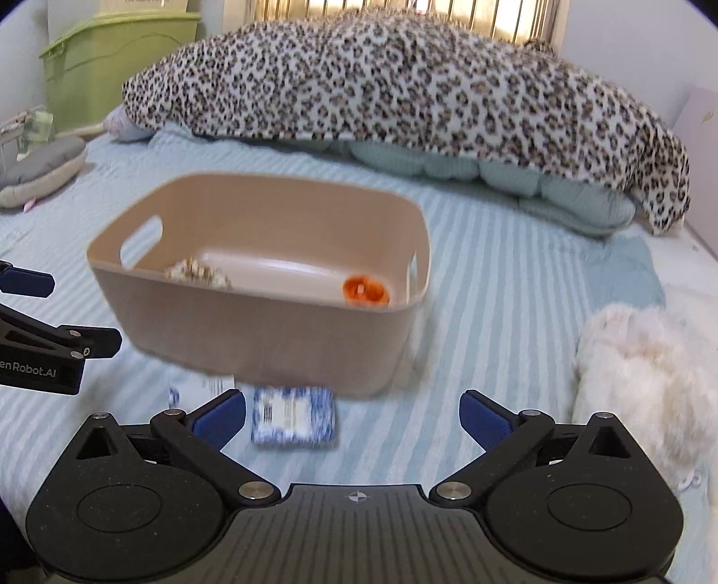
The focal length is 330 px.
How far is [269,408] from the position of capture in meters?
0.25

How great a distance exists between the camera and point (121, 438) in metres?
0.07

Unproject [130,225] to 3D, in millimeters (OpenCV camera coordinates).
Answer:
(-239, -94, 283)

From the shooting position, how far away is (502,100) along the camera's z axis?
0.50 meters

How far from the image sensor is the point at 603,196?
53.6cm

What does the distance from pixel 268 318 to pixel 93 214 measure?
52.6cm

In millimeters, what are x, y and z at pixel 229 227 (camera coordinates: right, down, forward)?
(-162, -110, 392)

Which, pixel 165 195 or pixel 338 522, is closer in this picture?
pixel 338 522

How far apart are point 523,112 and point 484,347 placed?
490mm

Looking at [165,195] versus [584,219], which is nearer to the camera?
[165,195]

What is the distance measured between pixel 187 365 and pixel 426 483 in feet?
0.76

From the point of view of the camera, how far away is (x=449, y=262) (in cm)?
46.0

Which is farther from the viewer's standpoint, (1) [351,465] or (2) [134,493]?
(1) [351,465]

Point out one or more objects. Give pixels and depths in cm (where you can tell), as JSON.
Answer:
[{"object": "grey cushion", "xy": [41, 171]}, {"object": "leopard-print scrunchie", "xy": [198, 273]}, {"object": "small white packet", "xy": [202, 387], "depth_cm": 25.6}, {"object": "green storage box", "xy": [112, 54]}, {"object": "white plush toy", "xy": [646, 373]}, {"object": "leopard-print blanket", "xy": [404, 81], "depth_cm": 54.5}]

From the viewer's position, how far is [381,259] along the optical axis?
389mm

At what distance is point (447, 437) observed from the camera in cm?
26.7

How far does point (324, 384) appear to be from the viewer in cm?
26.5

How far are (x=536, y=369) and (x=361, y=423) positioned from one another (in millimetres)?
203
